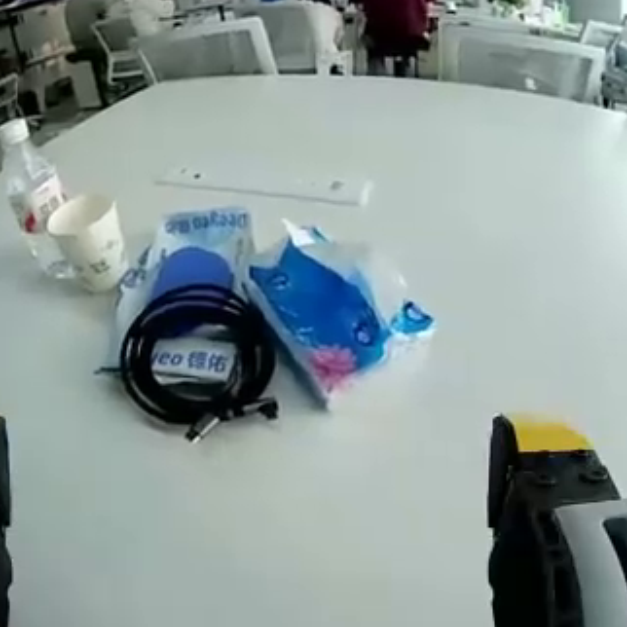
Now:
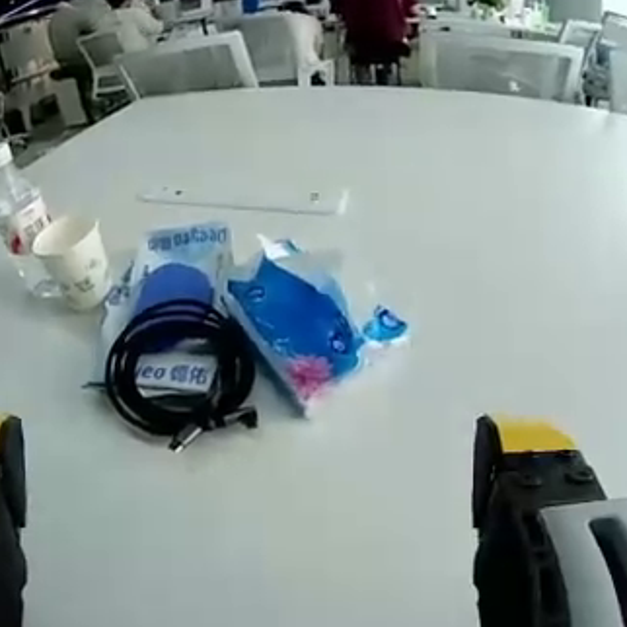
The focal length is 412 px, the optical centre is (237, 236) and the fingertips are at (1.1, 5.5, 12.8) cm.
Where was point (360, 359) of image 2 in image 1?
[386, 352]
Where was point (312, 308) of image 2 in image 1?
[337, 298]
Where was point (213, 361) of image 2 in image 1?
[232, 348]
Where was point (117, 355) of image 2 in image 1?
[133, 340]
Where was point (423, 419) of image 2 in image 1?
[444, 415]
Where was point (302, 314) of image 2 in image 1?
[327, 304]
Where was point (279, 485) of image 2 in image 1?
[298, 479]
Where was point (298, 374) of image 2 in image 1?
[322, 365]
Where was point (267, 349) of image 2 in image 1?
[289, 338]
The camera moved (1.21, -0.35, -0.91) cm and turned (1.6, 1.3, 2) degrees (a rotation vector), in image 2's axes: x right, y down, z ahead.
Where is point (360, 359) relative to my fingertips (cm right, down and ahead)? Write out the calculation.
In image 1: (386, 352)
Lens distortion: too large to triangulate
Depth by eye ≈ 27.7 cm
Right of the camera ≈ 8.8 cm
Down from the camera ≈ 8.8 cm
Offset = (right, down, depth) - fingertips = (8.8, 8.8, 27.7) - (1.1, 5.5, 12.8) = (7.7, 3.3, 14.9) cm
Between the fingers? no
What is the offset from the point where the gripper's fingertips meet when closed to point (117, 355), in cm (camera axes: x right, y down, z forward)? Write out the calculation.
In image 1: (133, 340)
Lens distortion: too large to triangulate
Depth by eye ≈ 33.1 cm
Right of the camera ≈ -10.2 cm
Down from the camera ≈ 10.1 cm
Offset = (right, down, depth) - fingertips = (-10.2, 10.1, 33.1) - (1.1, 5.5, 12.8) = (-11.3, 4.6, 20.3) cm
Between the fingers? no
